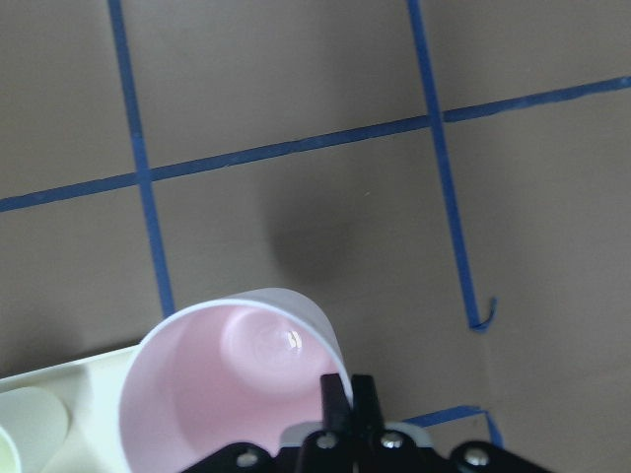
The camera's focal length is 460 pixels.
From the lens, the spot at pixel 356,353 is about 37 centimetres away.
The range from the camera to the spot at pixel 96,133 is 36 centimetres.
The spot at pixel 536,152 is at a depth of 38 centimetres.
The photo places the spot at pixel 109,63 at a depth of 37 centimetres.
